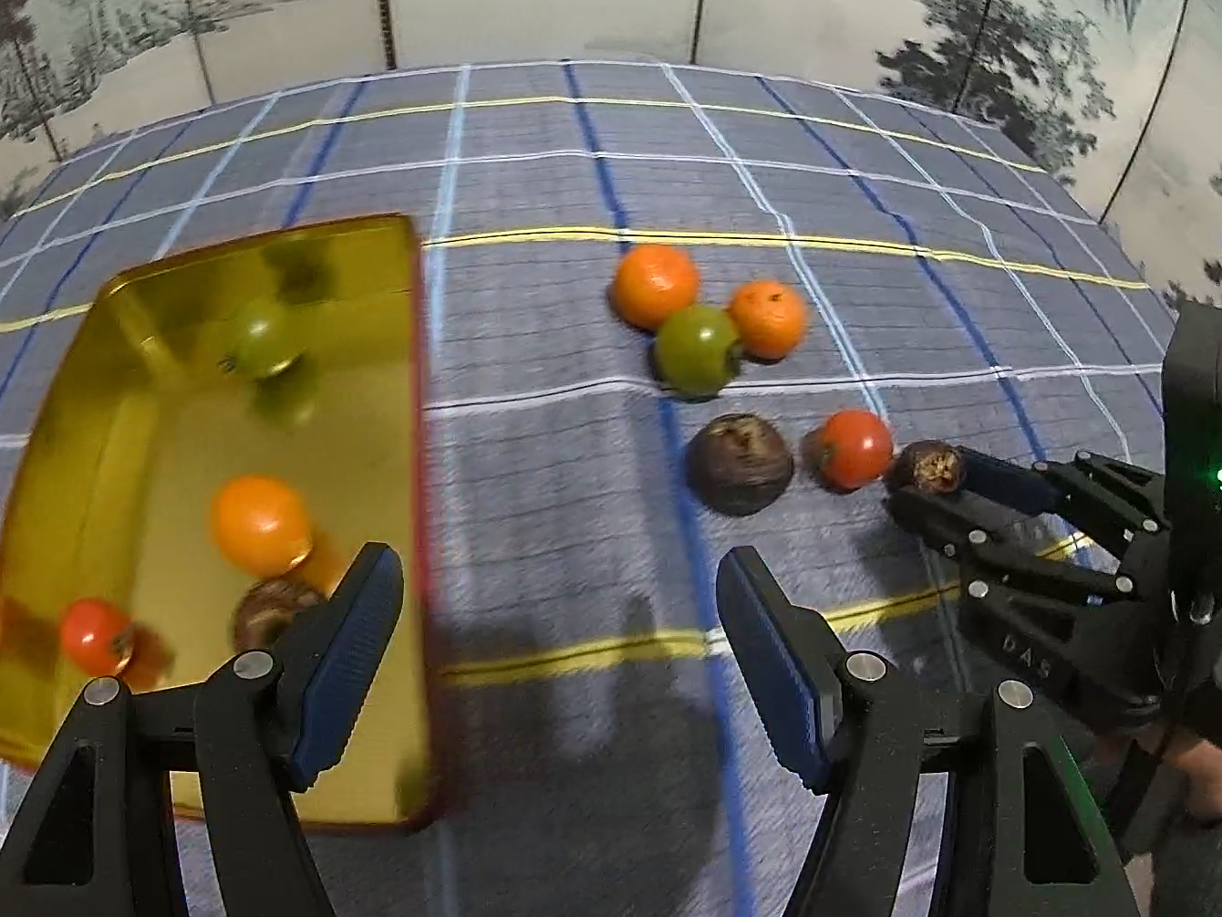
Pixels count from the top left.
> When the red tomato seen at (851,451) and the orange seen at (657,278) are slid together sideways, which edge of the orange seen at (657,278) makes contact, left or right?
right
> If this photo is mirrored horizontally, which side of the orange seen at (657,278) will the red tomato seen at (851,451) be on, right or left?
left
